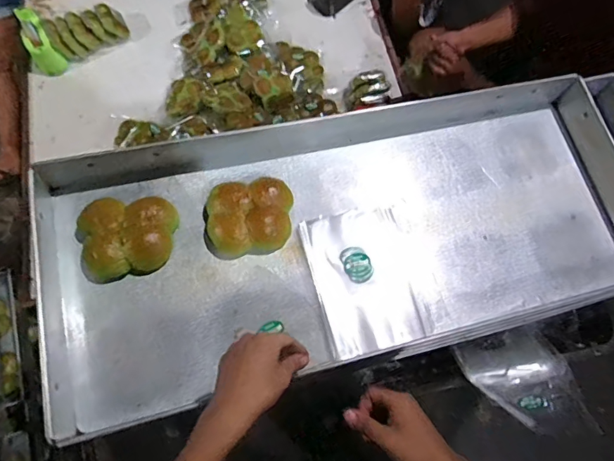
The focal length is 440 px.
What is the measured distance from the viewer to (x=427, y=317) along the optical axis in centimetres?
60.6

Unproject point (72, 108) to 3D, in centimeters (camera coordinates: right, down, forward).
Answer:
(-76.2, -39.7, 147.4)

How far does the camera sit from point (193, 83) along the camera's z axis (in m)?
1.35

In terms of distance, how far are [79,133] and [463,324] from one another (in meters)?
1.35

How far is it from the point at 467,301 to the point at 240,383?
365 millimetres

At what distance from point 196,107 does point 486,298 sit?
101.8 centimetres

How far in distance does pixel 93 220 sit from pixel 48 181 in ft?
0.27

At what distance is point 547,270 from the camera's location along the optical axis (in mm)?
645

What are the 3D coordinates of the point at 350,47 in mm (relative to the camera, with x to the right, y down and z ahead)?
(154, -636, 1544)

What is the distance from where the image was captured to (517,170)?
70.2cm

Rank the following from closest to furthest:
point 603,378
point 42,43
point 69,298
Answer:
1. point 69,298
2. point 603,378
3. point 42,43

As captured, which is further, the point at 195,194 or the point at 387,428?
the point at 195,194

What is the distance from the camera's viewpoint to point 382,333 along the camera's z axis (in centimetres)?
59.0

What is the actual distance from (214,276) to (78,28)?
1254 millimetres

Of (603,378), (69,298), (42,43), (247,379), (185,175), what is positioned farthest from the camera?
(42,43)

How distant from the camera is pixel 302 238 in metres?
0.62

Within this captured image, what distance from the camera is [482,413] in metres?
0.70

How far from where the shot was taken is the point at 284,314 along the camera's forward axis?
1.957ft

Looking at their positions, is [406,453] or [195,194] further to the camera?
[195,194]

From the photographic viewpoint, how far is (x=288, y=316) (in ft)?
1.96

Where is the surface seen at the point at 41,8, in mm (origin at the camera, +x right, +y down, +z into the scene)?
(-911, -758, 1573)

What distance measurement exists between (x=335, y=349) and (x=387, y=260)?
0.15 metres

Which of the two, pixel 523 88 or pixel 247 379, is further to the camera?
pixel 523 88
